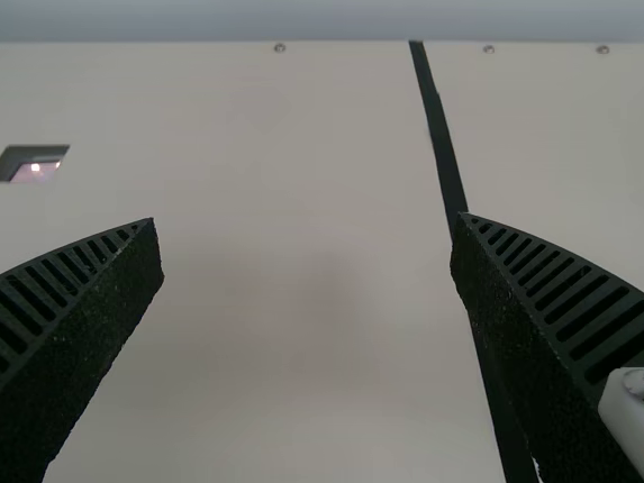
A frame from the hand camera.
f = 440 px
Q: For the spot at column 21, row 208 and the spot at column 316, row 352, which is farther from the camera?
A: It would be the spot at column 21, row 208.
Q: For the spot at column 210, row 279 and the spot at column 570, row 125, which is farther from the camera?
A: It would be the spot at column 570, row 125.
Q: For the spot at column 623, row 128 and the spot at column 404, row 275, which is farther from the camera?
A: It would be the spot at column 623, row 128.
Q: The spot at column 623, row 128 to the spot at column 570, row 125, how far?
A: 5.4 cm
Q: What's the camera's distance to the spot at column 605, row 19?
A: It's 55.4 cm away.
